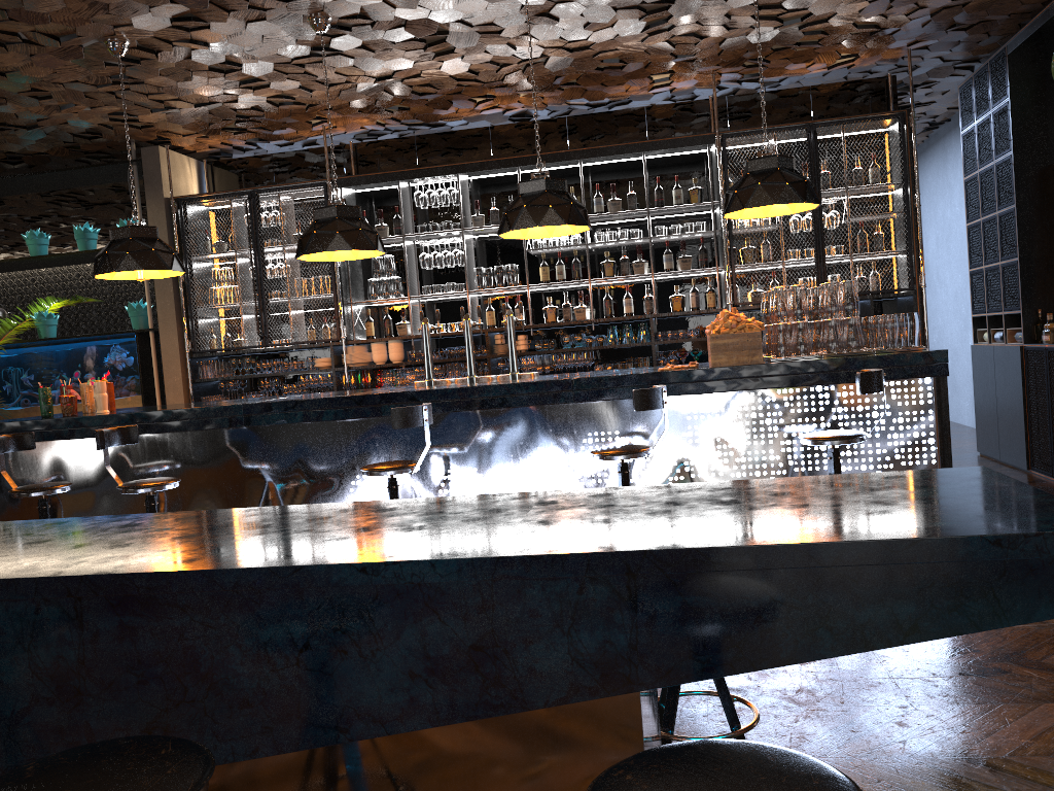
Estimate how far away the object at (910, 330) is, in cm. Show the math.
Edge pixels: (908, 312), (909, 348)
Actual size ≈ 20.0 cm
Size in pixels = √((909 - 908)² + (348 - 312)²) = 36 px
Focal length ≈ 910 px
Distance = focal length · actual size / size in pixels = 910 · 20.0 / 36 = 505.6 cm
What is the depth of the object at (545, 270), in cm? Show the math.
Edge pixels: (545, 254), (545, 283)
Actual size ≈ 26.5 cm
Size in pixels = 283 - 254 = 29 px
Distance = focal length · actual size / size in pixels = 910 · 26.5 / 29 = 831.6 cm
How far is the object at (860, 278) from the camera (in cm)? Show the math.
Edge pixels: (860, 265), (861, 294)
Actual size ≈ 25.5 cm
Size in pixels = √((861 - 860)² + (294 - 265)²) = 29 px
Distance = focal length · actual size / size in pixels = 910 · 25.5 / 29 = 800.2 cm
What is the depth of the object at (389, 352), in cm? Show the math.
Edge pixels: (371, 351), (404, 351)
Actual size ≈ 31.4 cm
Size in pixels = 404 - 371 = 33 px
Distance = focal length · actual size / size in pixels = 910 · 31.4 / 33 = 865.9 cm
